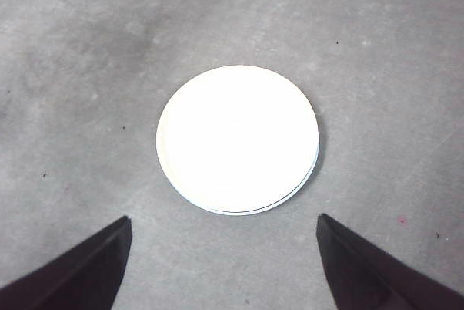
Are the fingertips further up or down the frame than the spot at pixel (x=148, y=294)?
The fingertips are further up in the frame.
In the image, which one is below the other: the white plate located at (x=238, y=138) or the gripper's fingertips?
The gripper's fingertips appear below the white plate located at (x=238, y=138) in the image.
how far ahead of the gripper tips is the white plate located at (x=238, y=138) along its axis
13 inches in the pointing direction.
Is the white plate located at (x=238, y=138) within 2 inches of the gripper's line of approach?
No.
